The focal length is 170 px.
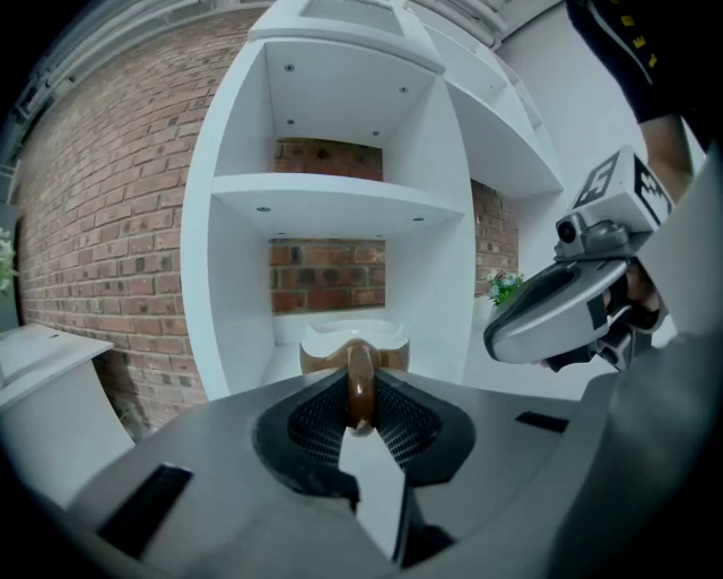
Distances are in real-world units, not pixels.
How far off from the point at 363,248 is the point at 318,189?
33.4 centimetres

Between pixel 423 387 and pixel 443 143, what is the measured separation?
0.28 meters

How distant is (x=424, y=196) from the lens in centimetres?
16.0

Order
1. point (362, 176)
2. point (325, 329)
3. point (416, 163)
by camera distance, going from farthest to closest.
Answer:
1. point (362, 176)
2. point (416, 163)
3. point (325, 329)

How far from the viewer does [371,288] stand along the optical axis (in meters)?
0.48

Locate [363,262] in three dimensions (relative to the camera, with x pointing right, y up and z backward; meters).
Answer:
(0.006, 0.070, -0.465)

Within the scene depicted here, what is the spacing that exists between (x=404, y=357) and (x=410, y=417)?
0.220 feet

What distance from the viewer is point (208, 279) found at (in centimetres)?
10.7

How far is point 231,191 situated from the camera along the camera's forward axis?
0.358ft

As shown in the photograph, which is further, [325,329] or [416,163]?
[416,163]

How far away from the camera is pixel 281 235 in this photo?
296 mm

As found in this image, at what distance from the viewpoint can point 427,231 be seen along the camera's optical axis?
0.778 feet

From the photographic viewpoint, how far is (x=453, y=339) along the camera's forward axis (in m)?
0.20

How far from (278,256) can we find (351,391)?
0.39 m

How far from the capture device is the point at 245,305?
18.6 centimetres

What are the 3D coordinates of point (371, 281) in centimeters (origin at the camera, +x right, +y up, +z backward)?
(2.8, 2.1, -47.7)

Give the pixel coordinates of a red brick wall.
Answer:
(101,225)

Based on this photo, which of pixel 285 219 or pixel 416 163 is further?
pixel 416 163
